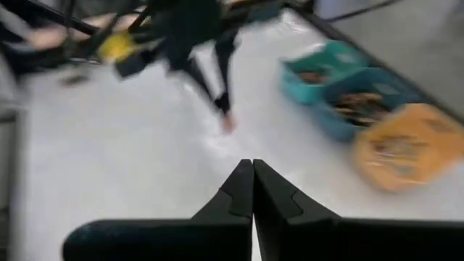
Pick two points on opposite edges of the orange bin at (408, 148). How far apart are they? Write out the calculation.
Physical size ~ 16.5 cm
Edge pixels: (366, 175), (454, 120)
Apparent size = sqrt((454 - 366)**2 + (175 - 120)**2) = 104 px
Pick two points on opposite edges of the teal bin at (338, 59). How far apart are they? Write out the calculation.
Physical size ~ 16.7 cm
Edge pixels: (285, 91), (350, 47)
Apparent size = sqrt((350 - 285)**2 + (91 - 47)**2) = 78 px
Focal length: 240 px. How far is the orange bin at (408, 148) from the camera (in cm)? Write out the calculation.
Distance from the camera = focal length * physical size / apparent size = 240 * 16.5 / 104 = 38.1 cm
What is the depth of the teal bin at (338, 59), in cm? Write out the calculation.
Distance from the camera = focal length * physical size / apparent size = 240 * 16.7 / 78 = 51.4 cm
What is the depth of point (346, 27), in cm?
212.9
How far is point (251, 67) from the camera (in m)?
0.551
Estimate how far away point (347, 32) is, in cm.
208.7
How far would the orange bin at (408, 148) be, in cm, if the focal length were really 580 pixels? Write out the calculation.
Distance from the camera = focal length * physical size / apparent size = 580 * 16.5 / 104 = 92.0 cm
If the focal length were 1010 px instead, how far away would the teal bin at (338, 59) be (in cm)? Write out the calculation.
Distance from the camera = focal length * physical size / apparent size = 1010 * 16.7 / 78 = 216.2 cm
